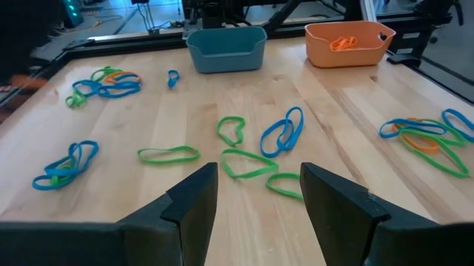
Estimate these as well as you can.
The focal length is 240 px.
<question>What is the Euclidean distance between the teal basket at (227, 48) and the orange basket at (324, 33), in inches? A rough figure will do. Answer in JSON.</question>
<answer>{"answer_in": 8}</answer>
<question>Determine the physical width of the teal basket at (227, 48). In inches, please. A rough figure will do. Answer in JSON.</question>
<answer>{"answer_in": 6}</answer>
